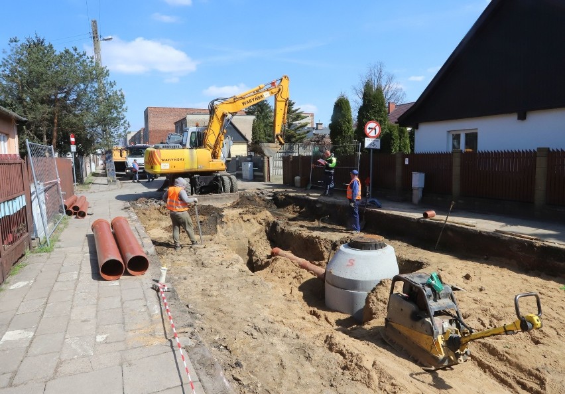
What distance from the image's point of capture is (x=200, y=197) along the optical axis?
15336 mm

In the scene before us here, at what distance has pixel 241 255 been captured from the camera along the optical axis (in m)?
11.8

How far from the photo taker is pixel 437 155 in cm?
1294

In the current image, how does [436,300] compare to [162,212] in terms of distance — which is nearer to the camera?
[436,300]

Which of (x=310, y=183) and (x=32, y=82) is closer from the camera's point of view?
(x=310, y=183)

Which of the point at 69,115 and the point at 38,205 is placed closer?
the point at 38,205

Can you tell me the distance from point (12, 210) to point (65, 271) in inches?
56.0

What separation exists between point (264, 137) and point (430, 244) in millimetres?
36932

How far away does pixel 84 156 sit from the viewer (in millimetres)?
28781

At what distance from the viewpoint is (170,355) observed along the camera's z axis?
405 centimetres

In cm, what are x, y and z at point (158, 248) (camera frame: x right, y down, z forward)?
(-285, 119, 927)

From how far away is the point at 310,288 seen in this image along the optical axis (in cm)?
805

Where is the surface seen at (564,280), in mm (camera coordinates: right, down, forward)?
(4946, 1453, 7086)

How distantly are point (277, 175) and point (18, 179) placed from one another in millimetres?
19440

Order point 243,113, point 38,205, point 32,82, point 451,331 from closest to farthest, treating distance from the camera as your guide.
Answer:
point 451,331, point 38,205, point 32,82, point 243,113

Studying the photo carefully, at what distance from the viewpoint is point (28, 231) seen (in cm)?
793

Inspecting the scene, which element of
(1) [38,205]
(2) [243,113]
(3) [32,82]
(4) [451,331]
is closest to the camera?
(4) [451,331]

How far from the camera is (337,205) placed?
13219mm

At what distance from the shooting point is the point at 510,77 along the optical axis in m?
12.8

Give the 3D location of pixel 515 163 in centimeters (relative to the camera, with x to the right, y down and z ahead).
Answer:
(621, -90, 1077)

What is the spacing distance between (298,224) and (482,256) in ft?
18.0

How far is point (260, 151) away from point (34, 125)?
41.5ft

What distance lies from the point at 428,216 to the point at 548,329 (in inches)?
198
